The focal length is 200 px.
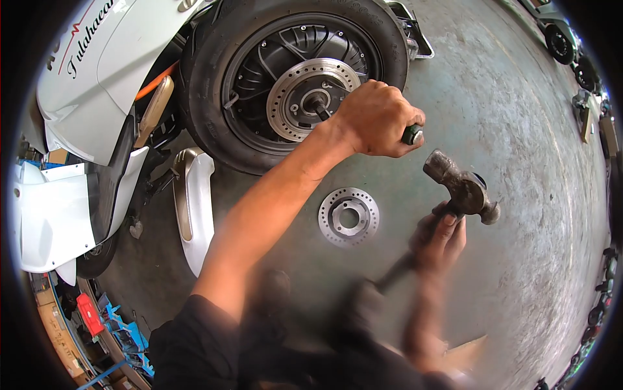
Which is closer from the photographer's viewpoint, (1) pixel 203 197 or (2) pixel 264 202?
(2) pixel 264 202

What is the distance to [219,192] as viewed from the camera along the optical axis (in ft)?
2.011

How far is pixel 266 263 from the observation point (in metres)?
0.602

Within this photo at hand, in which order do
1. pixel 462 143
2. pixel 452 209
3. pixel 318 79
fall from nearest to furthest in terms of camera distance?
pixel 452 209
pixel 318 79
pixel 462 143

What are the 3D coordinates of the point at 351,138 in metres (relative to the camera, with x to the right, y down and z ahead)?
(0.036, -0.073, 0.217)

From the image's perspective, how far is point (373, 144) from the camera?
214 mm

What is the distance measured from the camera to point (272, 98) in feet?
0.909

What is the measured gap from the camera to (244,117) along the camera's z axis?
13.28 inches

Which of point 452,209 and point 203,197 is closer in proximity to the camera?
point 452,209

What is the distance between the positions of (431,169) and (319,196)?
0.402 meters

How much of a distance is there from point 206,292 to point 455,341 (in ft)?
2.787

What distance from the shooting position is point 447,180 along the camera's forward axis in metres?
0.193

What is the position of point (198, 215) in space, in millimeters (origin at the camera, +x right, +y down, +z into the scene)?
(-391, 41, 558)

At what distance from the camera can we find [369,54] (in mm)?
304

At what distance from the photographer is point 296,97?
0.300 m

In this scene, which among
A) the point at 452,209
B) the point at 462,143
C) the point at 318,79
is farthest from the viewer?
the point at 462,143

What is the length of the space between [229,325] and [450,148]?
0.717m

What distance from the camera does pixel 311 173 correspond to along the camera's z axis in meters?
0.228

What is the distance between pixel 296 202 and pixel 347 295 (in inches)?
17.87

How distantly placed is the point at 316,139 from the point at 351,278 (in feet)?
1.540

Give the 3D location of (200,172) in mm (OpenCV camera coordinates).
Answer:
(-396, -100, 572)

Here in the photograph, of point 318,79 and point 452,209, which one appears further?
point 318,79

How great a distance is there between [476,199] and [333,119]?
0.189m
